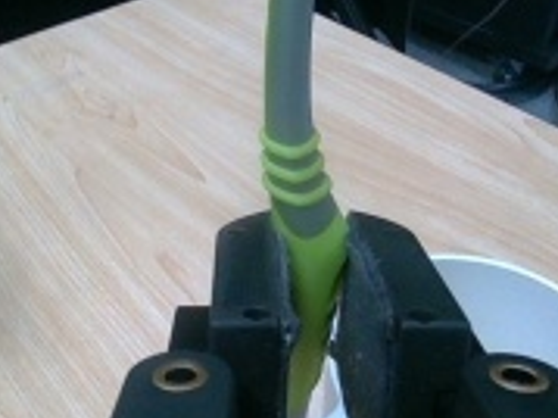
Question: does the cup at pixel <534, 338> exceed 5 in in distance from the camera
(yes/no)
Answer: Yes.

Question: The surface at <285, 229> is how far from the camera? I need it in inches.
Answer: 3.9

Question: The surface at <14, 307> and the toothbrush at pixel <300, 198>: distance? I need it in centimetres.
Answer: 25.0

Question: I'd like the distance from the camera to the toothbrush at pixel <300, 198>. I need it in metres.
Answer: 0.096

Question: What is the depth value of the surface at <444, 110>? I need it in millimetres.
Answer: 440

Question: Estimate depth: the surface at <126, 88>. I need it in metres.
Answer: 0.456

